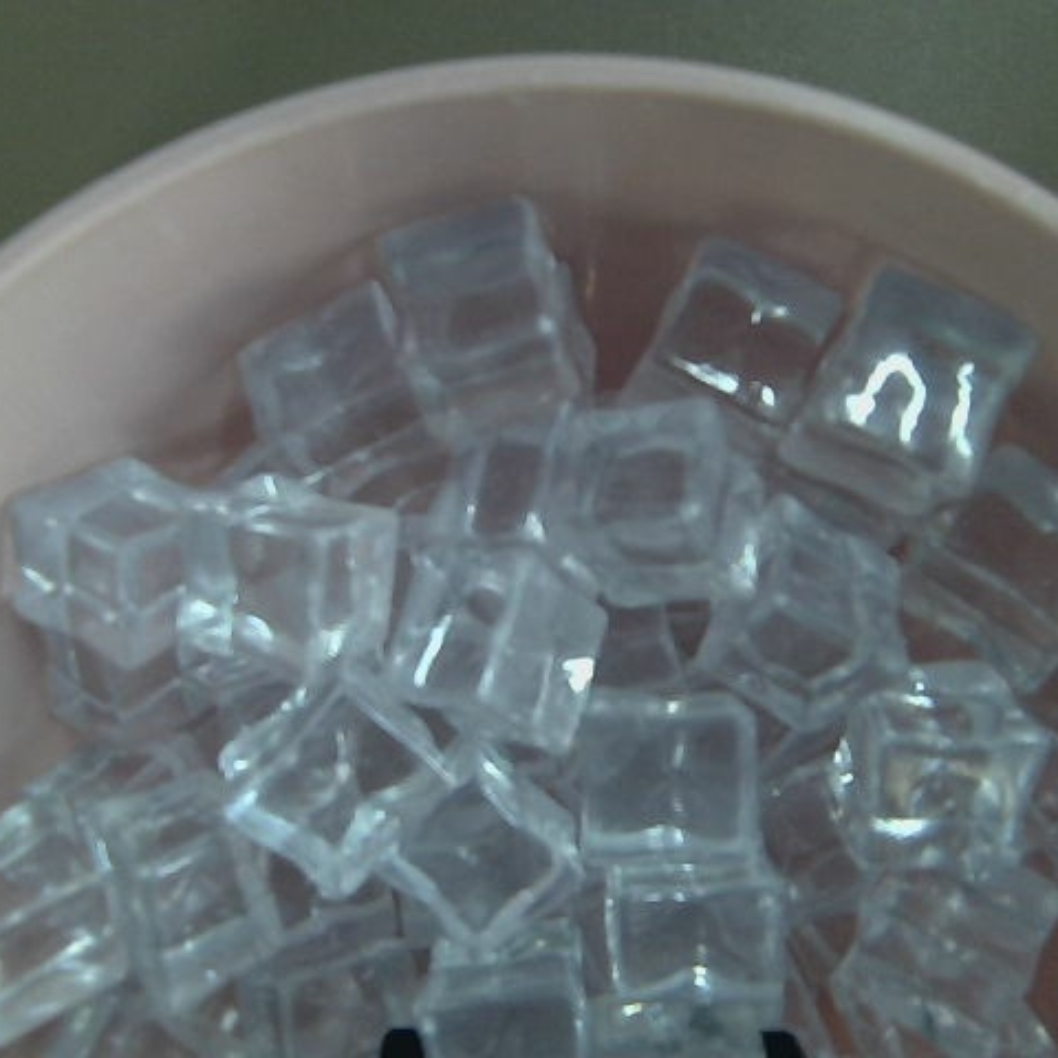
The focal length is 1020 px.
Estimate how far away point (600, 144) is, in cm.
11.8
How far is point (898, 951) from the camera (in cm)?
14.6
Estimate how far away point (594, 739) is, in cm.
14.3
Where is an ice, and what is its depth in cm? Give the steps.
Position in the image: (902, 408)
Edges: (860, 497), (962, 292)
Span in pixels = √((962 - 860)² + (497 - 292)²) = 229 px
Actual span ≈ 2.9 cm
Distance from the camera = focal length · actual span / span in pixels = 1020 · 2.9 / 229 = 12.9 cm
